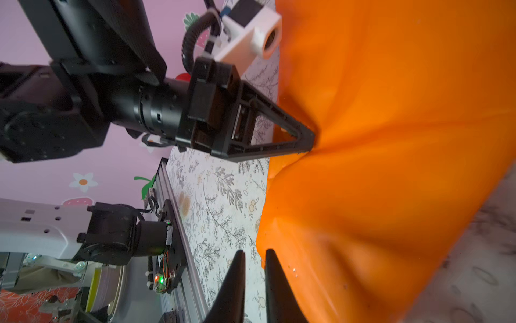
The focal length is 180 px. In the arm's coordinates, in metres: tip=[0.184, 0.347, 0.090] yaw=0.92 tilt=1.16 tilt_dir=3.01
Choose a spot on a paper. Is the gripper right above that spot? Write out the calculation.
Paper: at (391, 140)
Spot straight below the gripper: (304, 258)
Offset right in the picture ≈ 0.067 m
Offset up in the picture ≈ 0.056 m
Picture right, in the arm's axes = (cos(yaw), sin(yaw)) = (cos(0.92), sin(0.92)) = (0.606, 0.796)
Picture up, in the arm's axes = (-sin(yaw), cos(yaw)) = (-0.796, 0.606)
Move = offset right * picture right + offset up * picture up = 0.067 * (0.606, 0.796) + 0.056 * (-0.796, 0.606) = (-0.004, 0.087) m
Goal = tip + move = (0.184, 0.347) + (-0.004, 0.087) = (0.180, 0.434) m
Length of the move = sqrt((-0.004)^2 + 0.087^2) = 0.087 m
Lined up (within 0.02 m)? 0.087 >= 0.02, so no
